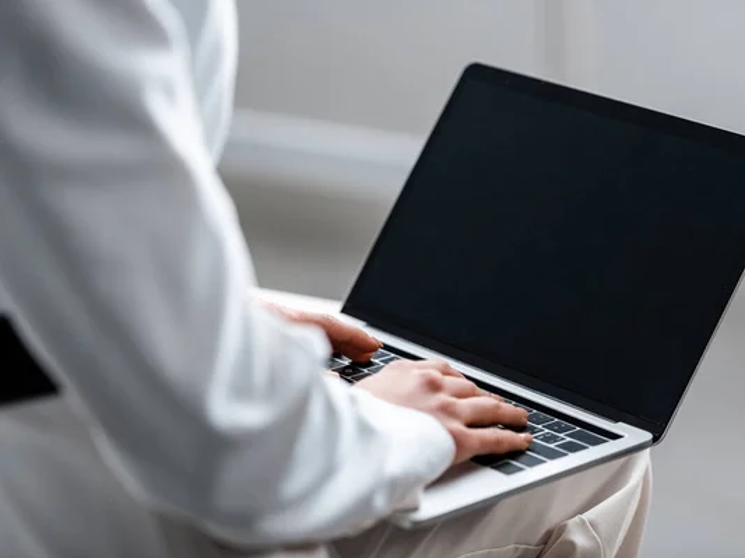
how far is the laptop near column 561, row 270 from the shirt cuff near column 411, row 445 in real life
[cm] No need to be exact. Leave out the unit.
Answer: 31
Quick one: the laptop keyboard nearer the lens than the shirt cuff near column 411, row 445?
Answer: nope
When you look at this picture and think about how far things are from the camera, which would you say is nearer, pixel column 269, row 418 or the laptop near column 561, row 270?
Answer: pixel column 269, row 418
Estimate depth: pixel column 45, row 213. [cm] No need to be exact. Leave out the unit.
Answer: 105
